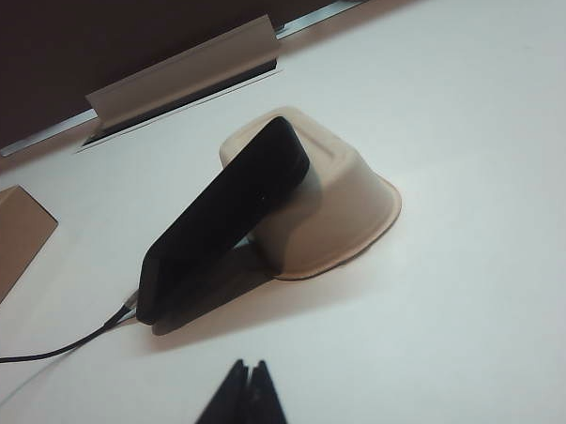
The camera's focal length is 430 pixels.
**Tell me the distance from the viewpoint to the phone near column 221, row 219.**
About 29 cm from the camera.

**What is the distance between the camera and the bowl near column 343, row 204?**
It's roughly 28 cm from the lens.

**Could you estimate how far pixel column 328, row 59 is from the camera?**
Its depth is about 59 cm.

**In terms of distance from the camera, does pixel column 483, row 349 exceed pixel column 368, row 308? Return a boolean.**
False

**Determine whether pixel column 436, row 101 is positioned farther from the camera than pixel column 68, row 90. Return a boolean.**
False

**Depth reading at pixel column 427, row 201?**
30 cm, roughly.

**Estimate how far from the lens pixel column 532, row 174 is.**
It's about 27 cm away.

